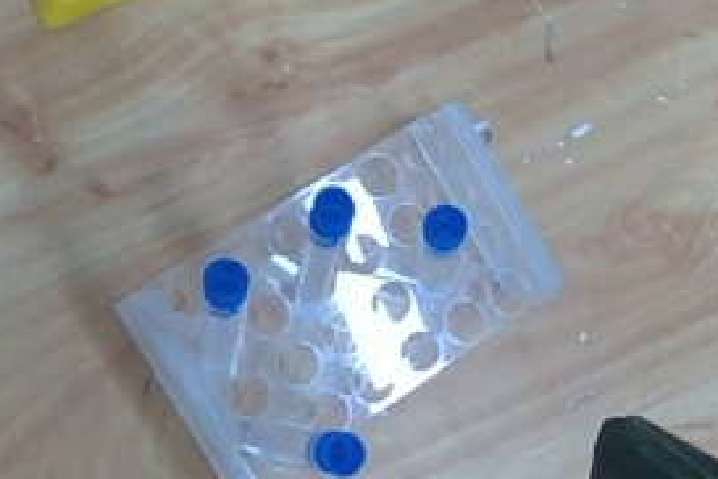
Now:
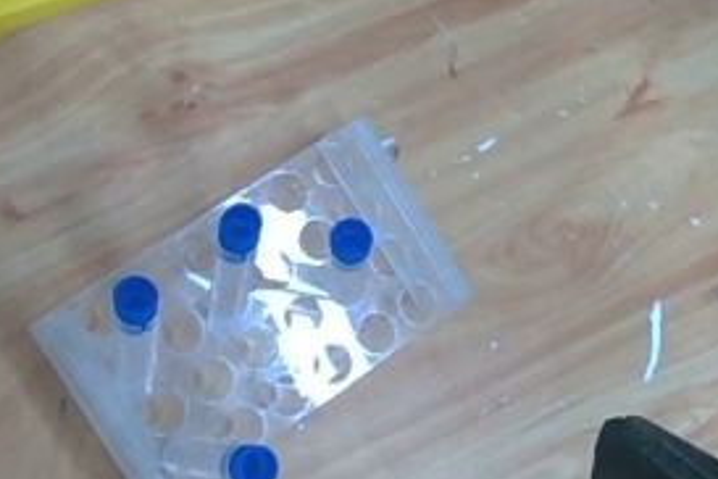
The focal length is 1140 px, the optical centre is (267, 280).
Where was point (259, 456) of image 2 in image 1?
[345, 443]
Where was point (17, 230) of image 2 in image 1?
[105, 208]
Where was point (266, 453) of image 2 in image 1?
[353, 440]
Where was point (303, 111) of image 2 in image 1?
[395, 93]
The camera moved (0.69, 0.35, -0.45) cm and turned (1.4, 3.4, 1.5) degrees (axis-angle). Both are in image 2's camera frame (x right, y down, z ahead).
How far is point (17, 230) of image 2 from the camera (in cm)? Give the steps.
In image 1: (105, 208)
Lens distortion: small
Without the rotation = (105, 208) rotated by (-1.4, -3.4, -1.5) degrees = (34, 241)
Shift in x = 34 - 17 = 17 px
Pixels from centre = 34 - 267 = -233 px
Depth = (focal length * move right - pixels from centre * move ahead) / shift = (1140 * 0.69 - (-233) * (-0.45)) / 17 = (786.6 - 104.85) / 17 = 681.75 / 17 = 40.1 cm
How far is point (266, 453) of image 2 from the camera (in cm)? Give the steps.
In image 1: (353, 440)
Lens distortion: small
Without the rotation = (353, 440) rotated by (-1.4, -3.4, -1.5) degrees = (290, 467)
Shift in x = 290 - 266 = 24 px
Pixels from centre = 290 - 267 = 23 px
Depth = (focal length * move right - pixels from centre * move ahead) / shift = (1140 * 0.69 - 23 * (-0.45)) / 24 = (786.6 - (-10.35)) / 24 = 796.95 / 24 = 33.2 cm
